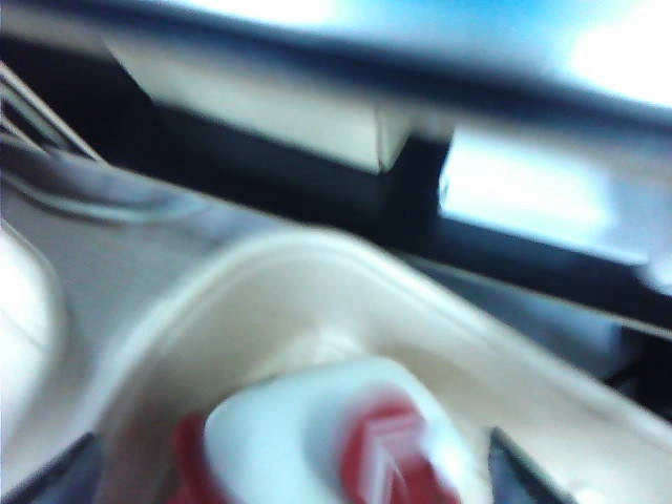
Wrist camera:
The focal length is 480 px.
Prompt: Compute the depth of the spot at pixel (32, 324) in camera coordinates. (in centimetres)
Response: 18.3cm.

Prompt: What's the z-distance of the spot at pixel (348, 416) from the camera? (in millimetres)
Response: Close to 109mm.

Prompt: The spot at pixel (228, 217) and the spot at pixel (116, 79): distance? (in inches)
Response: Around 2.5in, point to point.

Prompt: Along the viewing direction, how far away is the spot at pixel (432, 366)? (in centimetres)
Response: 14.5cm.

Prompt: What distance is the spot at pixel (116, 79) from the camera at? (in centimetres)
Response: Looks like 15.9cm.

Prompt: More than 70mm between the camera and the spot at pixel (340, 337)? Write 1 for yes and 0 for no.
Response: 1

